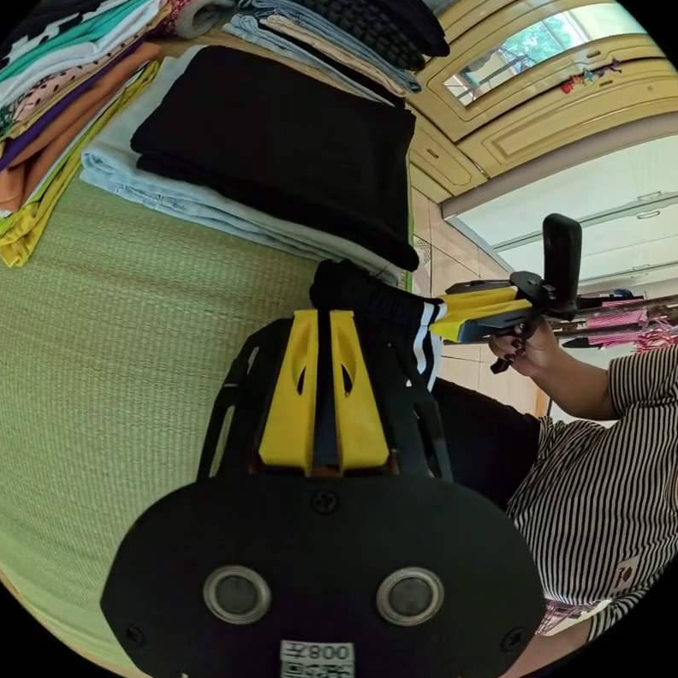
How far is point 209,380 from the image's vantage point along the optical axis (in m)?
0.24

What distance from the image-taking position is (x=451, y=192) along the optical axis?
4.361 feet

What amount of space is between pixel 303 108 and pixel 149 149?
0.654ft

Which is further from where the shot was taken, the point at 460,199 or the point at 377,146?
the point at 460,199

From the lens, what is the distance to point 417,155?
1.06m

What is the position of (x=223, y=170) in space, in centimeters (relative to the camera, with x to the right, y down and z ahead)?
(-10.8, -15.7, 17.5)

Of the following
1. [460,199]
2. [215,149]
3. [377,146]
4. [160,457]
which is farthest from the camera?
[460,199]

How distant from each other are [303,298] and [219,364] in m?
0.13

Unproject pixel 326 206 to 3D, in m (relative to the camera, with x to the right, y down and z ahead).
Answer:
(-0.012, -0.143, 0.236)

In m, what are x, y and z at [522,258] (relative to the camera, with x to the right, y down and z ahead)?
(1.776, -0.725, 1.845)

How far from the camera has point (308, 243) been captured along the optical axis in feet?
0.90

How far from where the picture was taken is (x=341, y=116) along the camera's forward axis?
0.841ft

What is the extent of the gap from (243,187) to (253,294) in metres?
0.12

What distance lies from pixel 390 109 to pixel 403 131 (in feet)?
0.17

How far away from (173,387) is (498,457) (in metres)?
0.54

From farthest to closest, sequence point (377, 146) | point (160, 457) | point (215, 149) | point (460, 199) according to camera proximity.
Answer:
point (460, 199) > point (377, 146) > point (160, 457) > point (215, 149)

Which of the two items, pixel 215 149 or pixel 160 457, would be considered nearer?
pixel 215 149

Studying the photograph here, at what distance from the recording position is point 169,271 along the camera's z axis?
0.723ft

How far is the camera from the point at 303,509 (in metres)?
0.05

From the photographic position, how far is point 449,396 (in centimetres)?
39.8

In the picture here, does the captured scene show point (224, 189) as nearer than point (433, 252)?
Yes

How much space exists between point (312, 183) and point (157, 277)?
7.92 inches

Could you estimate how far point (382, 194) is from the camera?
29.4 cm
